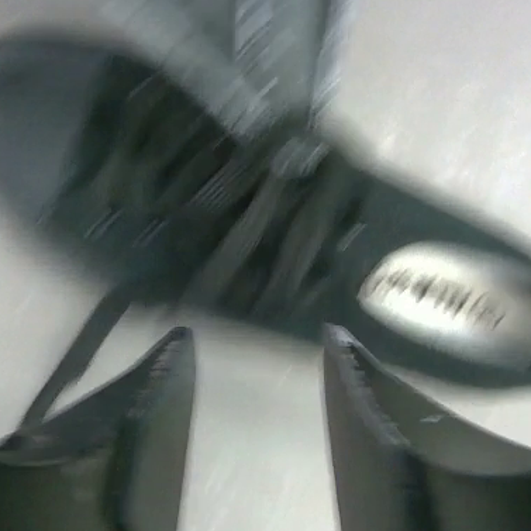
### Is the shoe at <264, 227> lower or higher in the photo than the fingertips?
higher

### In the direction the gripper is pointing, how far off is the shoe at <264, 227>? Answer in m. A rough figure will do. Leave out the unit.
0.04

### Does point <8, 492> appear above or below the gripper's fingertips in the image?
below

